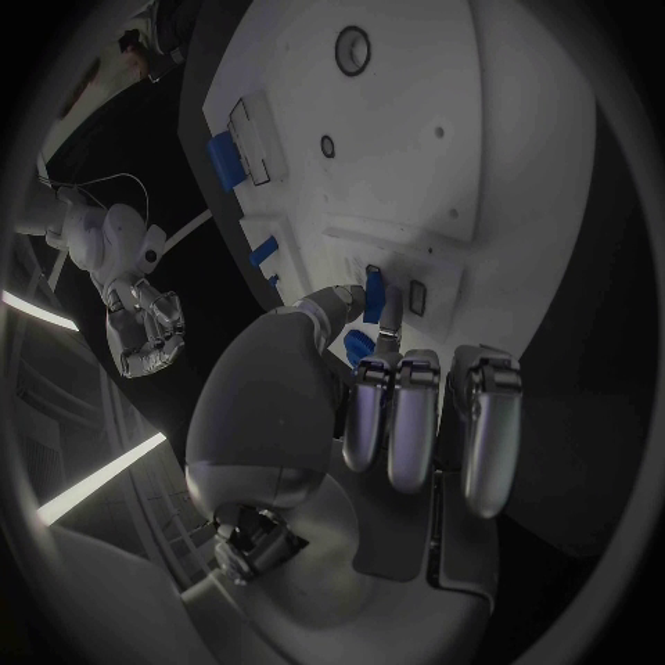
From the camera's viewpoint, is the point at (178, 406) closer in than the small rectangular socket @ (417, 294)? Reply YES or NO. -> NO
